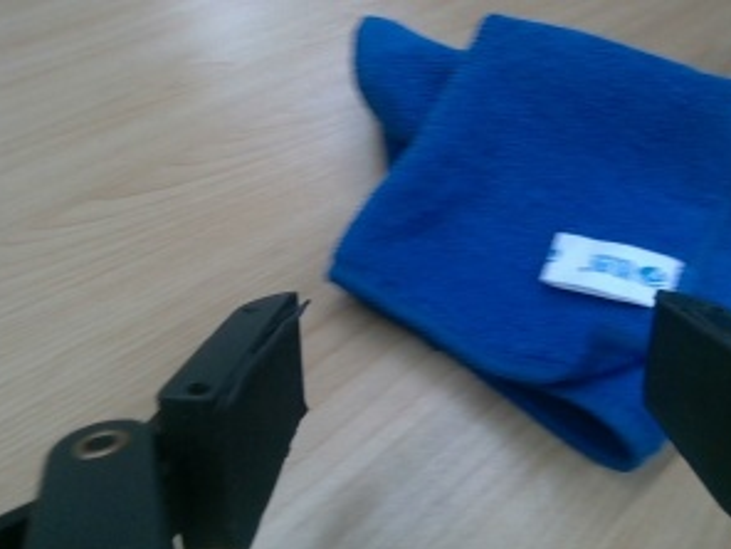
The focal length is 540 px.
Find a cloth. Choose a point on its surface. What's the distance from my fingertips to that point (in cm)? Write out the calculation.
Where the fingertips would meet: pixel (463, 332), depth ~ 11.4 cm
Cloth: pixel (584, 211), depth ~ 16.7 cm
Forward = object depth - fingertip depth = 16.7 - 11.4 = 5.3 cm
Right of the fingertips ~ 4.2 cm
Down from the fingertips ~ -3.4 cm
Distance = sqrt(forward**2 + right**2 + down**2) = sqrt(5.3**2 + 4.2**2 + (-3.4)**2) = 7.6 cm
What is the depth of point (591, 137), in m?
0.171
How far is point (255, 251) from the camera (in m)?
0.186
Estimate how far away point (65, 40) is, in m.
0.267
